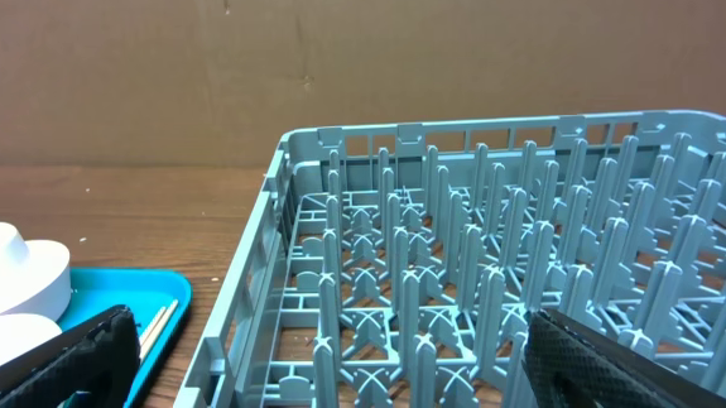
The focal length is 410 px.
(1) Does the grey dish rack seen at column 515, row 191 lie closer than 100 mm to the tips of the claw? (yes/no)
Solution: No
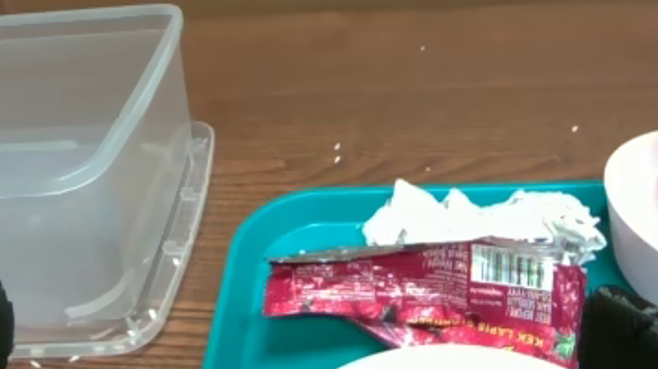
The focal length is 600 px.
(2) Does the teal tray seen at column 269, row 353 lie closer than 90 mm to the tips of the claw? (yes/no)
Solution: No
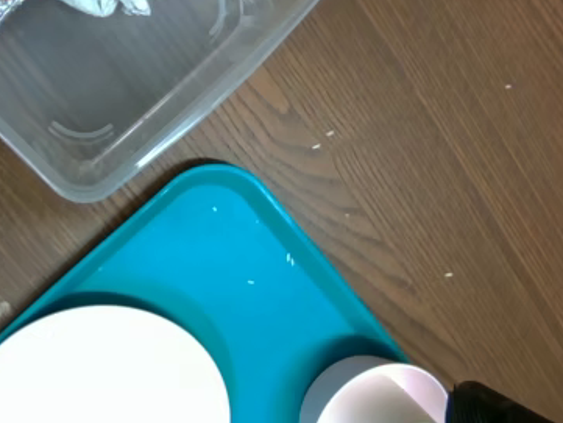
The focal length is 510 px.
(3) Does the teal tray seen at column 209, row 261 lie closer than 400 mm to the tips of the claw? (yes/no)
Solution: Yes
